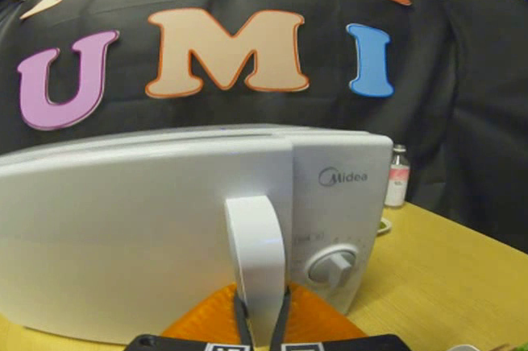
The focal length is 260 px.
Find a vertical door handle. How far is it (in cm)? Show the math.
Pixel: (255, 253)
Edge pixels: (236, 272), (285, 265)
Size in the image = sqrt((285 - 236)**2 + (272 - 265)**2) = 49 px
Actual size ~ 2.2 cm
Depth = focal length * actual size / size in the image = 260 * 2.2 / 49 = 11.7 cm
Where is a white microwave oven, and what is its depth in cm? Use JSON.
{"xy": [113, 237], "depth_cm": 12.0}
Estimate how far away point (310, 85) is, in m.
0.522
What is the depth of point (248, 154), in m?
0.119
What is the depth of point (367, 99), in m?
0.566
